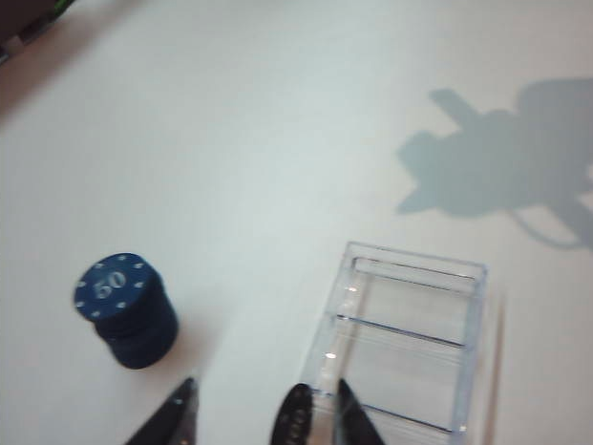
Distance from pixel [110, 368] to pixel [455, 178], in cm? Tell me briefly.
Answer: Straight line: 24.8 cm.
Distance from pixel [309, 95] to pixel [386, 118], in cm? Tell me briefly.
Answer: Straight line: 7.9 cm.
Distance from pixel [221, 337] to pixel [468, 124], in cm? Tell me briefly.
Answer: Straight line: 23.6 cm.
Report the depth value at pixel [309, 95]. Give it in cm. Answer in a sentence.
Answer: Its depth is about 39.1 cm.
how much behind pixel [110, 368] is pixel [468, 124]
Give it in cm. Tell me briefly.
Answer: by 7.5 cm
What's the camera depth reading for pixel [177, 210], in cm? Tell me briefly.
Answer: Approximately 32.6 cm.
Out of pixel [386, 118] and pixel [455, 178], which one is the farther away? Answer in a sentence.
Answer: Pixel [386, 118] is further away.
Pixel [221, 337] is how far from the camera, in cm? Tell me briefly.
Answer: 25.2 cm, roughly.
